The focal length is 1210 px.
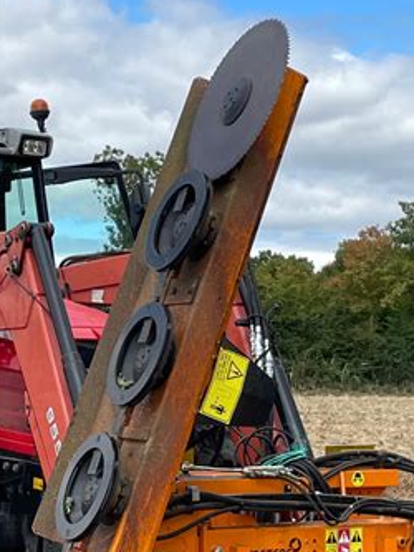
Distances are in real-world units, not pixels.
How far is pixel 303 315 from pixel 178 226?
3395 centimetres

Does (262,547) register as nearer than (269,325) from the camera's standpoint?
Yes

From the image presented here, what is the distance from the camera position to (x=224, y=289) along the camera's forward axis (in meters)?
4.08

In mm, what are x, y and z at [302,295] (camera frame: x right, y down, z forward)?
(3973, 838, 51093)

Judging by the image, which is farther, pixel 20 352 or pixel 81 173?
pixel 81 173

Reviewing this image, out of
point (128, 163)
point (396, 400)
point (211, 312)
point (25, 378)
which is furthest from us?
point (396, 400)

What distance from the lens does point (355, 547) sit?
178 inches

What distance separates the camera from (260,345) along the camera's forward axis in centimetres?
576

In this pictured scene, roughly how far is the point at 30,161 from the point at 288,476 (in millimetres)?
2996

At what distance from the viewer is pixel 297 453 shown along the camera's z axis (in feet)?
16.4

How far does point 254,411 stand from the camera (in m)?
5.39

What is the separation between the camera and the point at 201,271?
4201 millimetres

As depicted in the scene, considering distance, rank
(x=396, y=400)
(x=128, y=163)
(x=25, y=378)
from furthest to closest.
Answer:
(x=396, y=400)
(x=128, y=163)
(x=25, y=378)

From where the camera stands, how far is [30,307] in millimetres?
4994

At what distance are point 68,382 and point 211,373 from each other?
2.96ft

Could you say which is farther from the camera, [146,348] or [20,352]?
[20,352]

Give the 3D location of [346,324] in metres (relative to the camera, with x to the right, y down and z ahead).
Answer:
(4.37, 1.51, 38.28)

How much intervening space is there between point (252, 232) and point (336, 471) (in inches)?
50.3

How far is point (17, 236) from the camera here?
5087 mm

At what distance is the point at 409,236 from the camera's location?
43950mm

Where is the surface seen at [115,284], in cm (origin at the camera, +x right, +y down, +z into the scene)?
(-48, 4, 637)

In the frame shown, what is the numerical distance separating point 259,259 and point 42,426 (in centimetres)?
5966

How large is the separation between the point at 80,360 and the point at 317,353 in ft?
106
